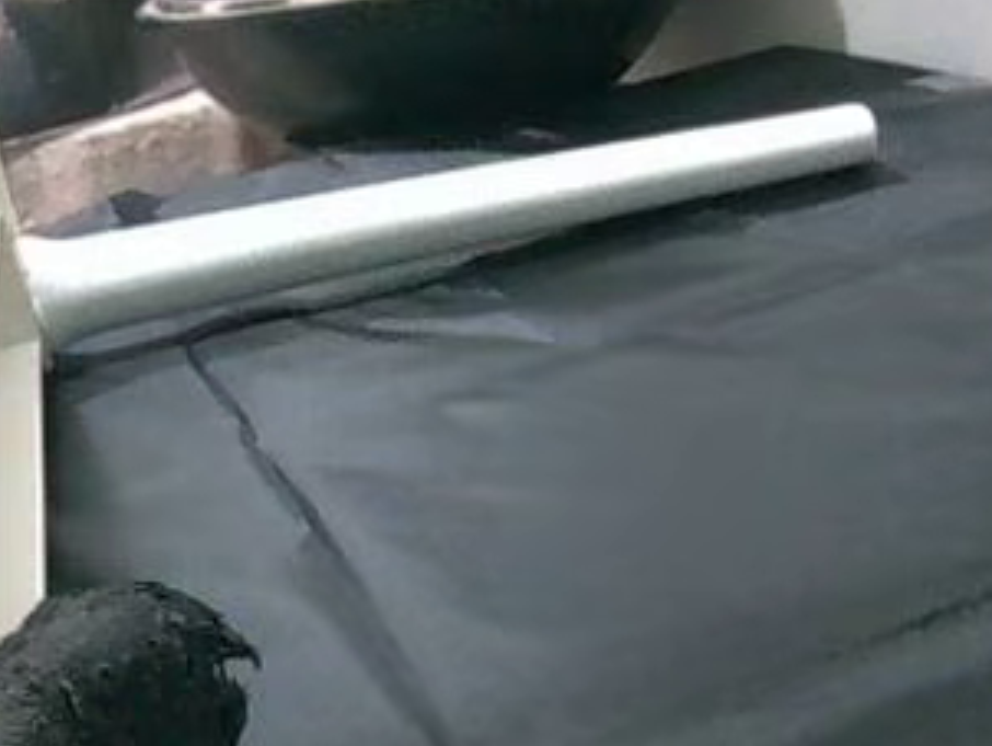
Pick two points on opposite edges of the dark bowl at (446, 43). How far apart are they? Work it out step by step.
True span ≈ 30.5 cm
Edge pixels: (185, 63), (656, 27)
Span in the image = sqrt((656 - 185)^2 + (63 - 27)^2) = 472 px
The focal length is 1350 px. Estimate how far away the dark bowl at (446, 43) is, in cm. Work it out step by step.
Distance = focal length * true span / span in the image = 1350 * 30.5 / 472 = 87.2 cm
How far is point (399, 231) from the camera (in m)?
0.579
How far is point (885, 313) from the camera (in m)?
0.484
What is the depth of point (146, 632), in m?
0.089
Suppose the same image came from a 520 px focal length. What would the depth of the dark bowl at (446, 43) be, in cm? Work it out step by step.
Distance = focal length * true span / span in the image = 520 * 30.5 / 472 = 33.6 cm
